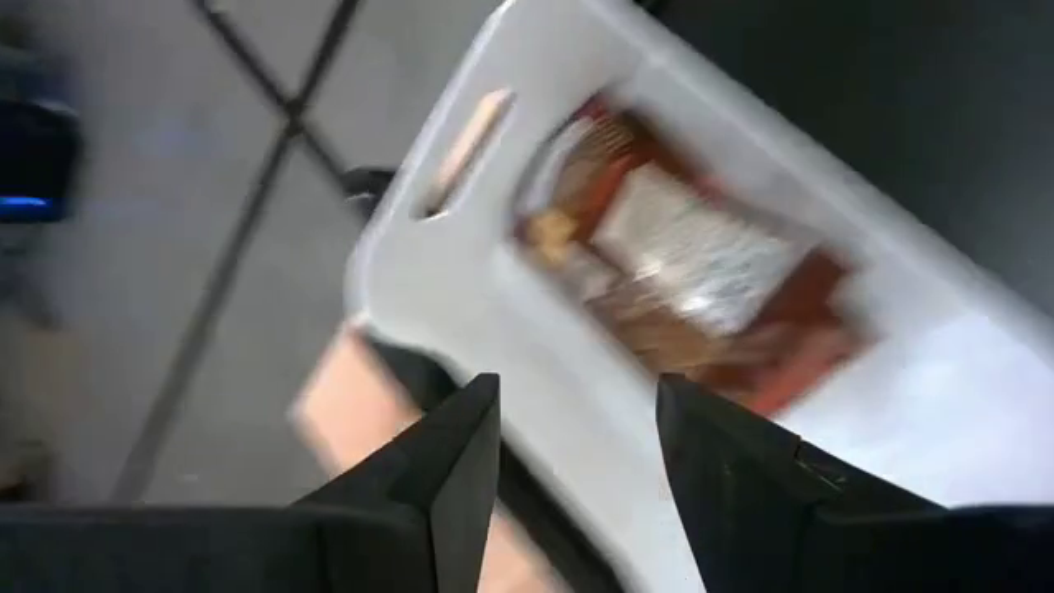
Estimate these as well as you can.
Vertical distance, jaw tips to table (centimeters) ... 13.1
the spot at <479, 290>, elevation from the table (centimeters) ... 1.7
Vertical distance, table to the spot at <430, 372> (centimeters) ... 1.9
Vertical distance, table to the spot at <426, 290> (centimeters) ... 5.5
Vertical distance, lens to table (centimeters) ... 22.5
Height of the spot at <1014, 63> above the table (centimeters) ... 0.0
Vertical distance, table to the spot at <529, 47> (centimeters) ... 7.1
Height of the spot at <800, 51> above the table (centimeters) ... 0.0
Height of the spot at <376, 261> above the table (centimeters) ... 8.1
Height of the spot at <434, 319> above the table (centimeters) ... 5.5
